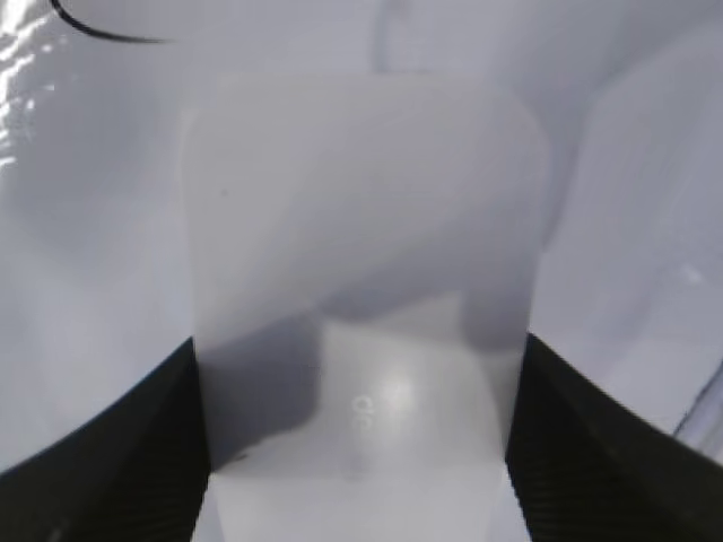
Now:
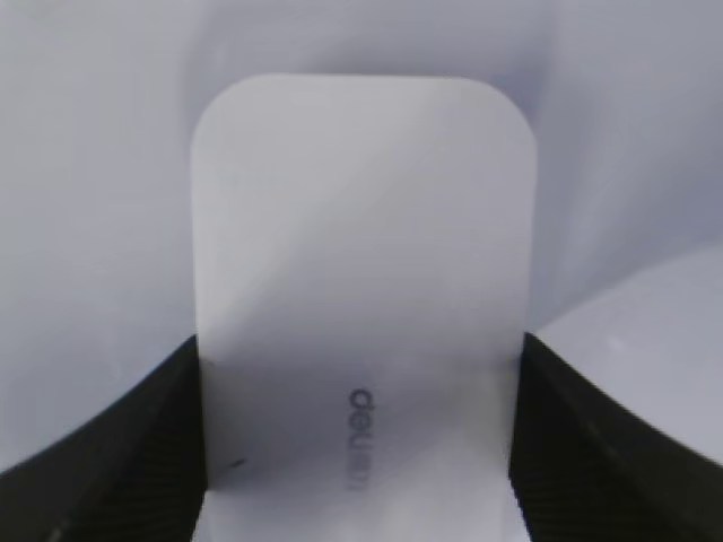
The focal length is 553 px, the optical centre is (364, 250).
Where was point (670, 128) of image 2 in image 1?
out of view
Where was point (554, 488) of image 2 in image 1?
on the gripper
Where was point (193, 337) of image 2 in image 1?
on the gripper
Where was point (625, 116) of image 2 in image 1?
out of view
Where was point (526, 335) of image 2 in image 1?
on the gripper
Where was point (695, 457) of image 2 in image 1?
on the gripper
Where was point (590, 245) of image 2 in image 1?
out of view
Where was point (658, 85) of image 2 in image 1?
out of view
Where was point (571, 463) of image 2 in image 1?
on the gripper
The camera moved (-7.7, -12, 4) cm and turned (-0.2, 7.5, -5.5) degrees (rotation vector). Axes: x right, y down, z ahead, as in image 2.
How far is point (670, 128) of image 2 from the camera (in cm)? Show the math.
In image 1: out of view, so can't triangulate
Depth by eye ~ 12.7 cm
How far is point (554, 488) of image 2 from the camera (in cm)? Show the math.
In image 1: it moves with the camera, so can't triangulate
Depth by eye ~ 9.1 cm
